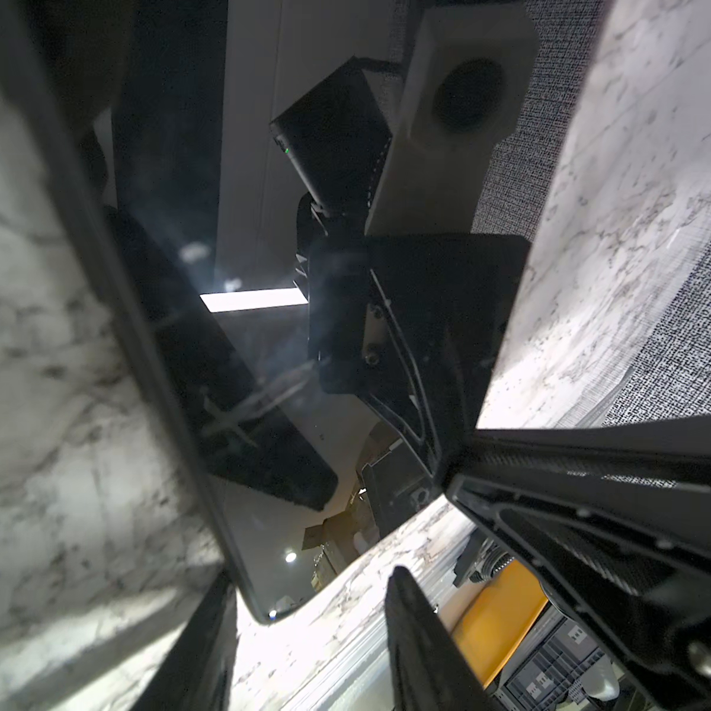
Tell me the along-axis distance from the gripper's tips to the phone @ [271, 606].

9 mm

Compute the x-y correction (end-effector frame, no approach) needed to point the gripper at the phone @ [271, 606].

Left by 9 mm and down by 17 mm

